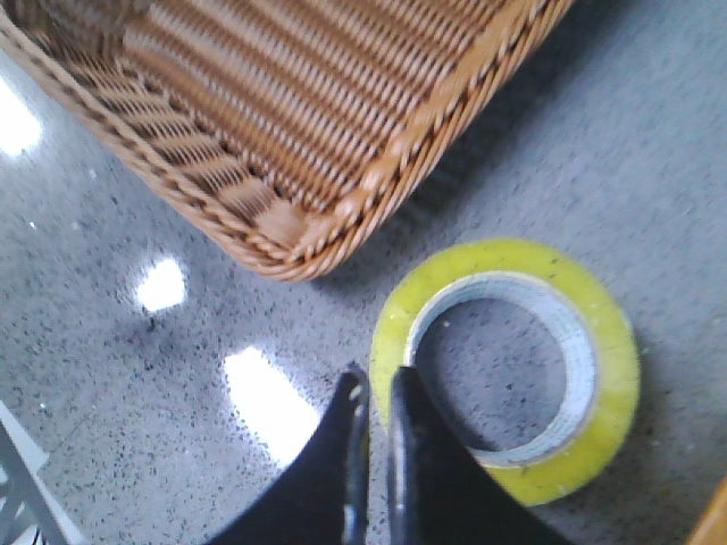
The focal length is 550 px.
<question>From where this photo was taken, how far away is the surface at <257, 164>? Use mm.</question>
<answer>Approximately 307 millimetres.</answer>
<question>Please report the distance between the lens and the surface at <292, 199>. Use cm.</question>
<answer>About 30.3 centimetres.</answer>
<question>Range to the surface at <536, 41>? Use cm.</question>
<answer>I'd say 25.0 centimetres.</answer>
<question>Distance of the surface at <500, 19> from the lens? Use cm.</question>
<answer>It's 28.2 centimetres away.</answer>
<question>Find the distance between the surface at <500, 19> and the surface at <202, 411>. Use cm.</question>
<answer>I'd say 25.3 centimetres.</answer>
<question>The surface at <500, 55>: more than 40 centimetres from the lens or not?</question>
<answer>no</answer>
